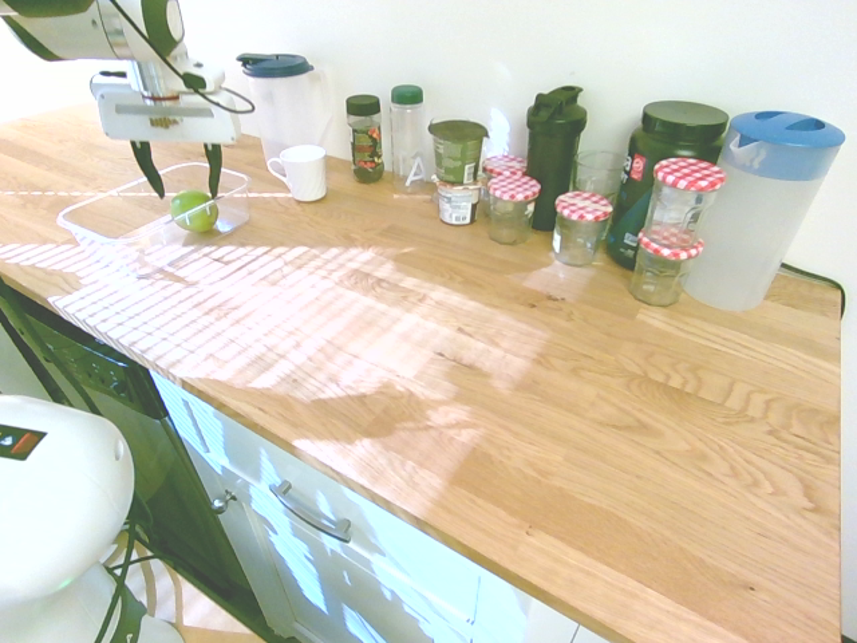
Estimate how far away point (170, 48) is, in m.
0.664
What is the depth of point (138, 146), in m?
0.816
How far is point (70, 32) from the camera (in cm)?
60.9
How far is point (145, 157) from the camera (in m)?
0.826
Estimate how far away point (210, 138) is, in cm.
80.7
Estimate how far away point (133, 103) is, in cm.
77.5
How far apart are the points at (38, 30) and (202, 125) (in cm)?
22.6
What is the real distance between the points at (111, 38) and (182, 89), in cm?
13.0
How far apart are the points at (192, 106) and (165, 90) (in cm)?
4.3
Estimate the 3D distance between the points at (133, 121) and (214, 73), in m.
0.146
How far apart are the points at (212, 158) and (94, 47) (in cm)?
22.2
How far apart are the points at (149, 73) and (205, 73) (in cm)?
7.3
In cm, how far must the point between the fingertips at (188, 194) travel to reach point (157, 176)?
5.2
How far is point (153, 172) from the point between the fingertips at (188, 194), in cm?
6.0
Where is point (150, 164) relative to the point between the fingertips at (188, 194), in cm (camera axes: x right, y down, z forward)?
-4.0, -3.8, -4.3
